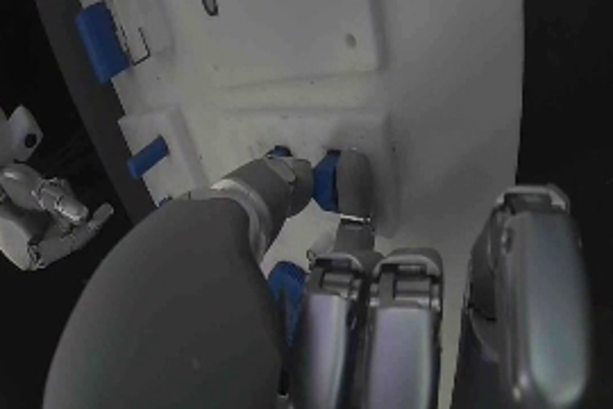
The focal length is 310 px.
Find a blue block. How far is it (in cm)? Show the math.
Location: (105, 55)
Edge pixels: (88, 8), (114, 73)
Size in the image = √((114 - 88)² + (73 - 8)²) = 70 px
True size ≈ 5.8 cm
Distance from the camera = focal length · true size / size in the image = 310 · 5.8 / 70 = 25.7 cm
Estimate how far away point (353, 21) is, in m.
0.101
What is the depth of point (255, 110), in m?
0.177
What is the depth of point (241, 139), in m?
0.190
